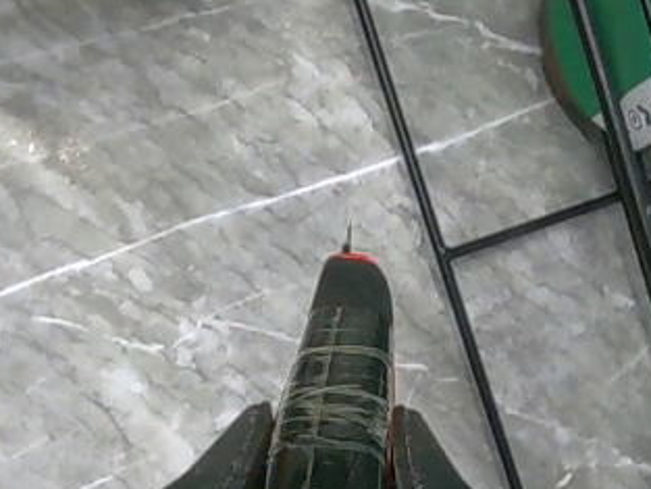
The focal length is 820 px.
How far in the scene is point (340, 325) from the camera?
0.493ft

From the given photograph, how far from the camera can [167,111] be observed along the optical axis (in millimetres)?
314

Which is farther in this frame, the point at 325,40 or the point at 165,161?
the point at 325,40

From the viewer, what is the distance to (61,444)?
291 mm

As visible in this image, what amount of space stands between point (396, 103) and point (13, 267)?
157 mm

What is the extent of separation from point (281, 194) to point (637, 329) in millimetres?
173

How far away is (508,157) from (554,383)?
0.328 feet

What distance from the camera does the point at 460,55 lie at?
0.350 m

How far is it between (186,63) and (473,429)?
0.186 meters

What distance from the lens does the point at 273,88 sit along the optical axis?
32.6 centimetres

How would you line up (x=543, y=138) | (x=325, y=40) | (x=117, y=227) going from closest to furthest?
(x=117, y=227), (x=325, y=40), (x=543, y=138)

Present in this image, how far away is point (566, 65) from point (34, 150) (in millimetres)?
209

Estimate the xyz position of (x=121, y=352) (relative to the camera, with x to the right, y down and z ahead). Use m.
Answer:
(-0.074, 0.040, 0.300)

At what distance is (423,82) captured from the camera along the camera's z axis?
13.57 inches

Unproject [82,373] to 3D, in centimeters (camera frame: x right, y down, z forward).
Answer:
(-8.8, 4.7, 29.6)

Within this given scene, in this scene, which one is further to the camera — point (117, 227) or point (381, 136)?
point (381, 136)

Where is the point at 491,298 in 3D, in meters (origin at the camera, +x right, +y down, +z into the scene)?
(0.071, 0.023, 0.344)

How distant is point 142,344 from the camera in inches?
11.92

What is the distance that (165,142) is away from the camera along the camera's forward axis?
31.3 cm

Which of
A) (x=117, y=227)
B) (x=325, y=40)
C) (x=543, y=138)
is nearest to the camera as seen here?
(x=117, y=227)

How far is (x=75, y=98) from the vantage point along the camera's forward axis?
1.001ft

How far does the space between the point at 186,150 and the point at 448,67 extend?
115 millimetres

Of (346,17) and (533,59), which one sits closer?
(346,17)
